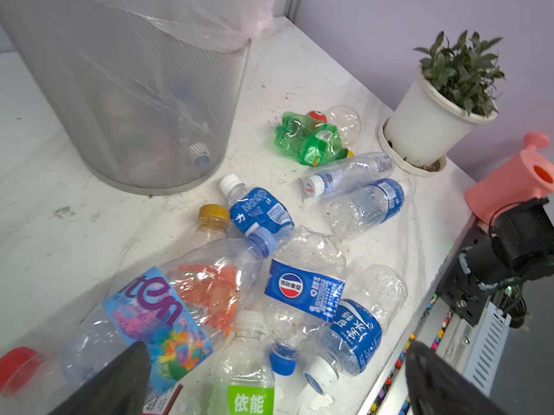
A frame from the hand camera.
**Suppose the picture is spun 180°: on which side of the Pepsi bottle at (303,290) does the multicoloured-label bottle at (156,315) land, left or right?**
right

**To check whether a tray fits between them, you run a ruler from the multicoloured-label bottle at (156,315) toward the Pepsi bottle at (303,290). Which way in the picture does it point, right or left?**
right

